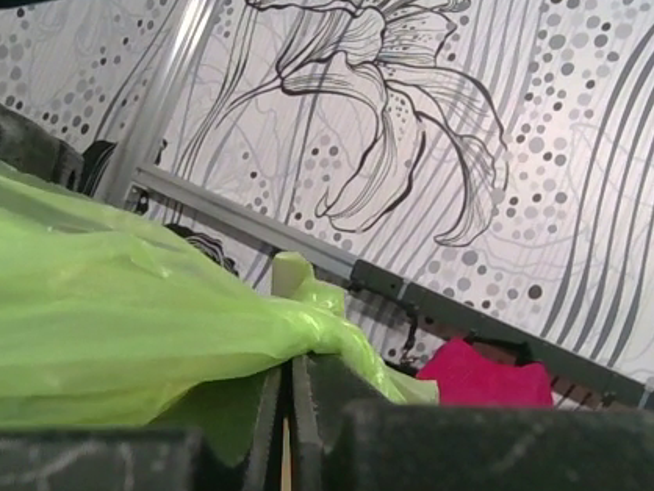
Measured point to point, the surface at (212,194) and the surface at (144,175) are 11.4 cm apart.
The distance between the lens and the surface at (144,175) is 86.7 cm.
The distance from the camera to the surface at (212,194) is 83.5 cm.
